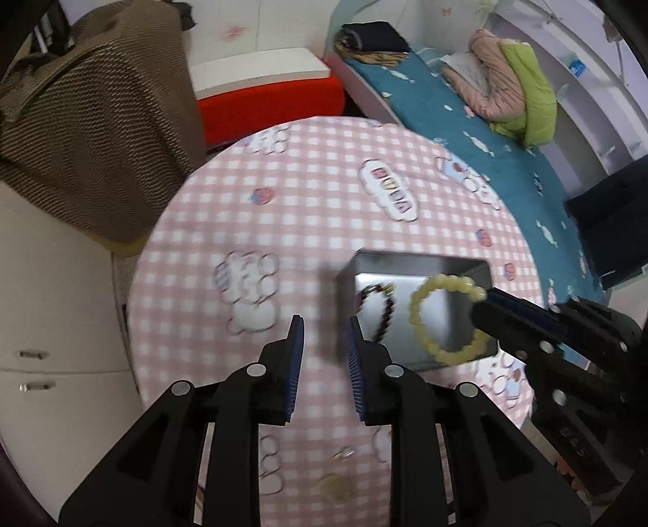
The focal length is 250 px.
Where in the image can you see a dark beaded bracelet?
[379,310]

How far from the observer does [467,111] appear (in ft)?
3.077

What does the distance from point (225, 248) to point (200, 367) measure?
4.69 inches

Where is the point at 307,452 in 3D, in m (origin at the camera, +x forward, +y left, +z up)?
(0.183, 0.016, -0.180)

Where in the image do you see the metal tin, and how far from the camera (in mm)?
(417, 264), 213 mm

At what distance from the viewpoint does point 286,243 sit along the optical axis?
248 millimetres

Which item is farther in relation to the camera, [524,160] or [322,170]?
[524,160]

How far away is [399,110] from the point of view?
31.52 inches

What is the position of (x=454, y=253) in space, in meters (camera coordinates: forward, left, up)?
(0.281, -0.163, 0.009)

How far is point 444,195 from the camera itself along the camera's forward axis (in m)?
0.310

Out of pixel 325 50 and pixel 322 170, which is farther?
pixel 325 50

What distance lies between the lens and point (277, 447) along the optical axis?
0.180m

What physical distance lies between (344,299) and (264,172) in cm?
17.3

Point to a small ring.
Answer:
[343,453]

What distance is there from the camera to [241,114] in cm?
88.2

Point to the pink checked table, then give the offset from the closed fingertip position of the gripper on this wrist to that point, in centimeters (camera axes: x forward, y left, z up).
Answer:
[308, 195], offset (14.0, 1.8, 10.8)

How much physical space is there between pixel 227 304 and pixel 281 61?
1152mm

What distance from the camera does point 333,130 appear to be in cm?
31.1

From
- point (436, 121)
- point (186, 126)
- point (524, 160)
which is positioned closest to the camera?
point (186, 126)

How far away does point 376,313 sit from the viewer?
0.236 meters

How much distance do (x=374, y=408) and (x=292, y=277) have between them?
18.2 centimetres
